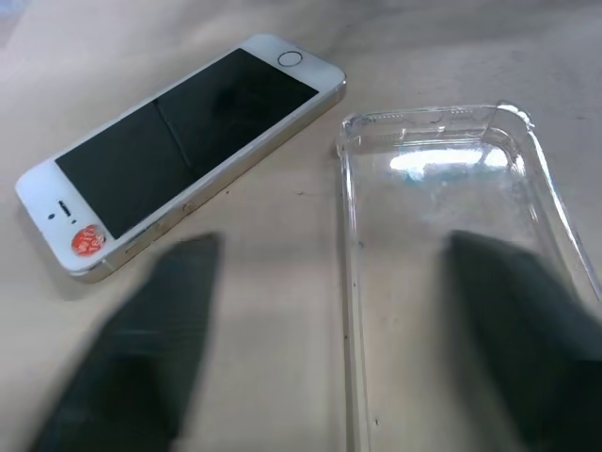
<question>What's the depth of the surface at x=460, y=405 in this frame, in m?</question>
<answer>0.079 m</answer>
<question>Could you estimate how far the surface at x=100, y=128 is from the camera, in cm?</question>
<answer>13.6 cm</answer>
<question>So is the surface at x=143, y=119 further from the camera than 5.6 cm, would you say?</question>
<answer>Yes</answer>
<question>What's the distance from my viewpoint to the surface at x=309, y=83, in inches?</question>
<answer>5.4 in</answer>
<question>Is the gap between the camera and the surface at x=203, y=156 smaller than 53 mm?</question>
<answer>No</answer>
